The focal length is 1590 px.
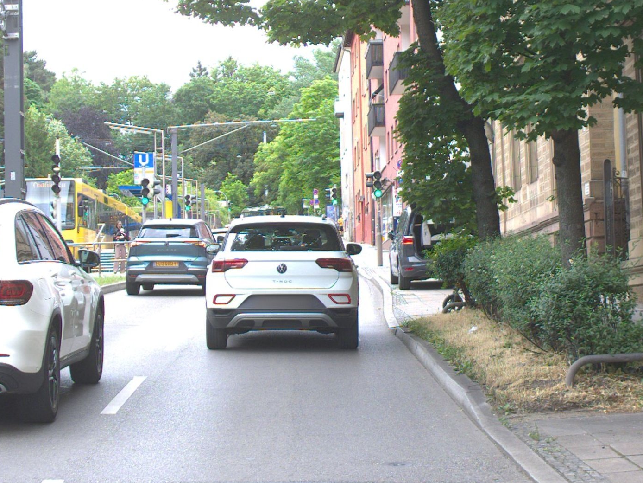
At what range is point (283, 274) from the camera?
56.5 ft

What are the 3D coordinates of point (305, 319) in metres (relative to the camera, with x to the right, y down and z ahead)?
(-0.17, 0.84, 17.19)

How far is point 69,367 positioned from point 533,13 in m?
4.43

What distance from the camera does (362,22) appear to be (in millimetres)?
21819

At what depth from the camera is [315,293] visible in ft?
56.5

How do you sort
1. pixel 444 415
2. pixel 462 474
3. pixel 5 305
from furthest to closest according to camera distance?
pixel 444 415 → pixel 5 305 → pixel 462 474

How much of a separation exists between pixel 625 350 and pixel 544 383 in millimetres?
862

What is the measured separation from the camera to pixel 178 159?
189 ft

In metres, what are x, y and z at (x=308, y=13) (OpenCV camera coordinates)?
(-0.18, -3.20, 22.43)

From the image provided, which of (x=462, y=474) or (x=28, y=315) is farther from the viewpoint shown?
(x=28, y=315)

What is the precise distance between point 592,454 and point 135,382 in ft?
18.6

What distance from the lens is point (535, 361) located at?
552 inches

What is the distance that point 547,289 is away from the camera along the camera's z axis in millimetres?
13437

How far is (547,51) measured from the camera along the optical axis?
44.0 ft

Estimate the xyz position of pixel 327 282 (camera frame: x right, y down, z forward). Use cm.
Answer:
(7, 44, 1725)

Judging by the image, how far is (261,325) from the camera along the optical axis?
17079 millimetres

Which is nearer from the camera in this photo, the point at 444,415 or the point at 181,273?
the point at 444,415

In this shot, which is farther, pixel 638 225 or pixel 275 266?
pixel 638 225

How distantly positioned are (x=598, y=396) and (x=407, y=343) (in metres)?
7.59

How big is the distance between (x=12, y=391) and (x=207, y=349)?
27.0 ft

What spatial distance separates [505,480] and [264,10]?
12537mm

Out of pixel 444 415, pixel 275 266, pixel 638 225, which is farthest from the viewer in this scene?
pixel 638 225

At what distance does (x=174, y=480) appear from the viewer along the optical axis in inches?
365
